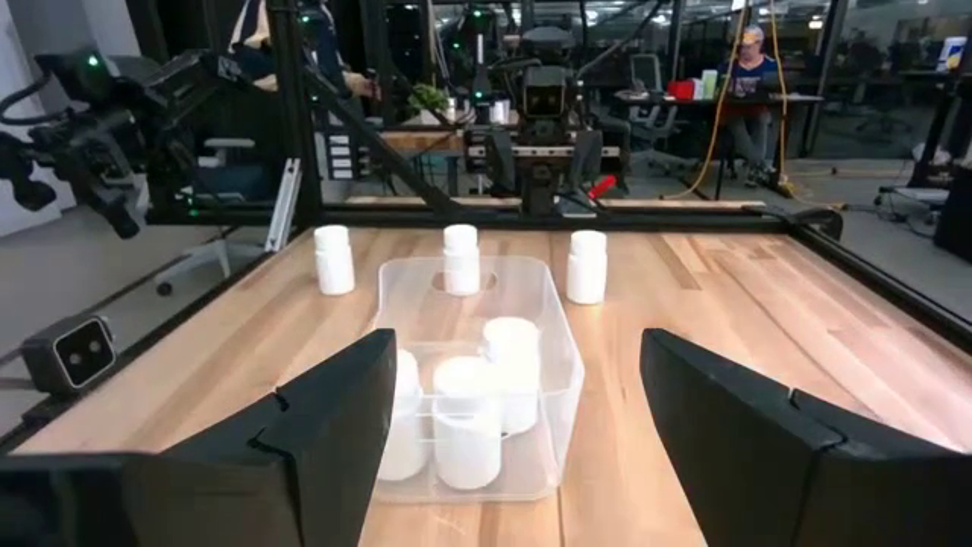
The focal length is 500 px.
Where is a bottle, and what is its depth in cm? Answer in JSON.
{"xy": [588, 242], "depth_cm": 49.7}
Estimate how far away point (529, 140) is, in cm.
55.4
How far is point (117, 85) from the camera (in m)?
0.648
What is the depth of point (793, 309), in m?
0.496
